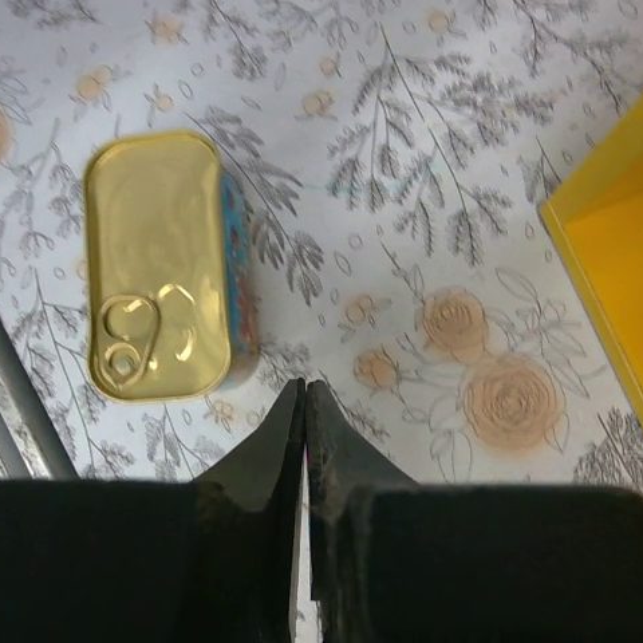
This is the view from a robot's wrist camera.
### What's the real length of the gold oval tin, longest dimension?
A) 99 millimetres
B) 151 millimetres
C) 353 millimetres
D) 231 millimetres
A

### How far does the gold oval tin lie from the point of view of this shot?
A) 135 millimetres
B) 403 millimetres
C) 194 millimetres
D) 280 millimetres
C

